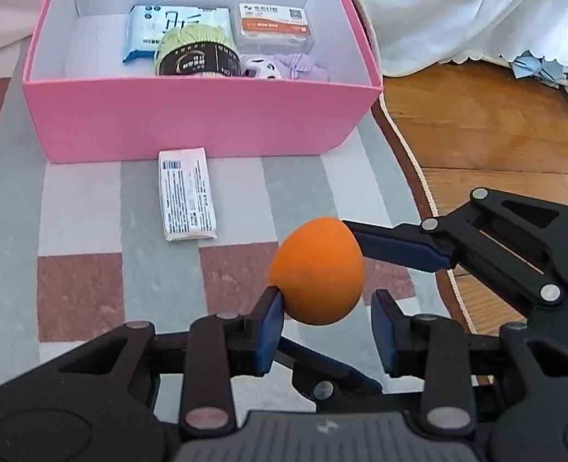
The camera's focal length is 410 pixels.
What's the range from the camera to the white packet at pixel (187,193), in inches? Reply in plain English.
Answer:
12.8 inches, roughly.
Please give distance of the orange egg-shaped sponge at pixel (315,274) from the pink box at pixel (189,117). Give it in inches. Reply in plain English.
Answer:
Approximately 8.0 inches.
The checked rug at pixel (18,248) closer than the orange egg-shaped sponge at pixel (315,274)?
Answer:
no
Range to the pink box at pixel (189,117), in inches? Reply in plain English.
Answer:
About 12.1 inches.
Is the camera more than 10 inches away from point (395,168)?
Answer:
yes
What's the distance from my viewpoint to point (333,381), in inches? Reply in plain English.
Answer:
Roughly 5.4 inches.
